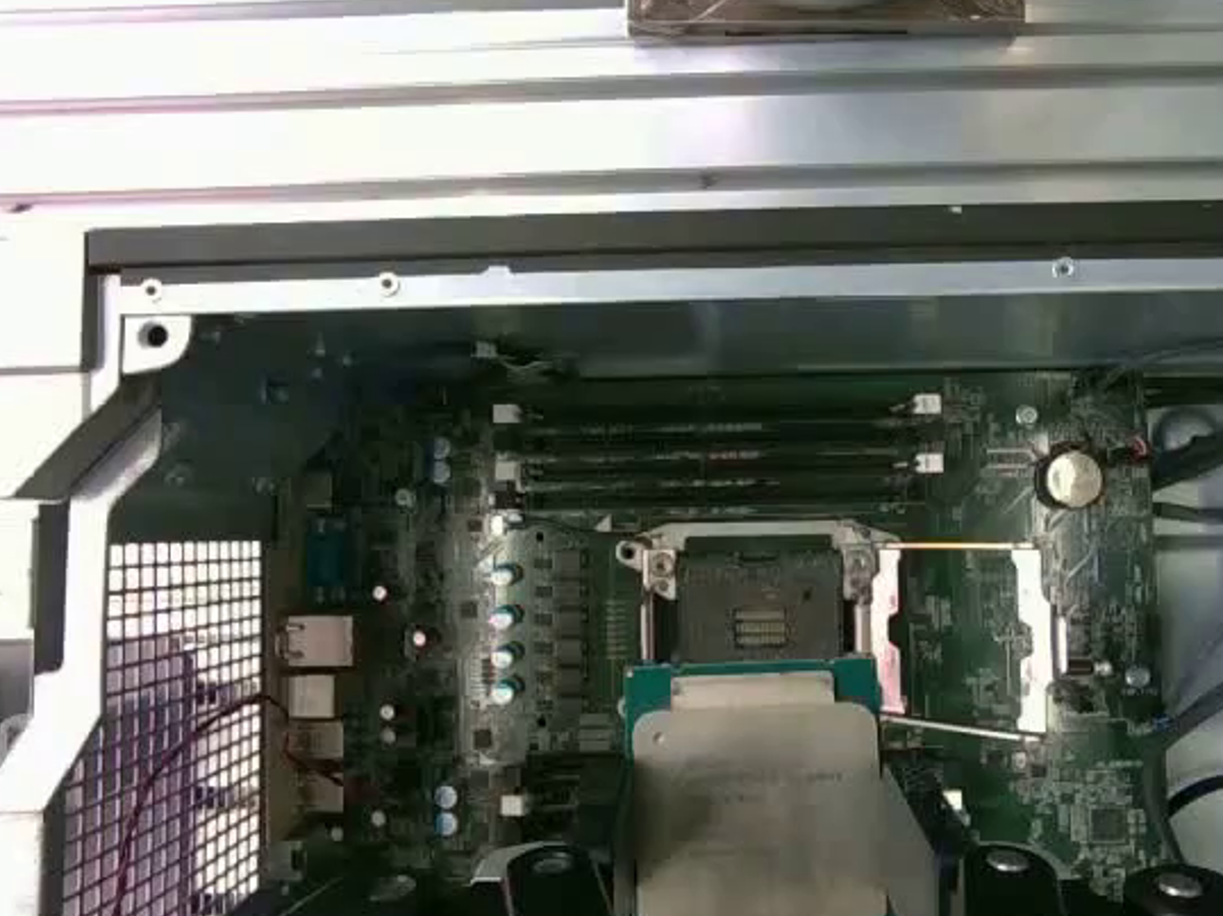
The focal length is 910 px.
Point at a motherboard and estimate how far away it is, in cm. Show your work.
Position in the image: (521, 537)
Edge pixels: (353, 634), (1155, 634)
Apparent span = 1155 − 353 = 802 px
True span ≈ 28.1 cm
Distance from the camera = focal length × true span / apparent span = 910 × 28.1 / 802 = 31.9 cm
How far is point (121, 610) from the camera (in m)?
0.23
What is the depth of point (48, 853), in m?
0.19
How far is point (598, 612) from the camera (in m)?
0.33
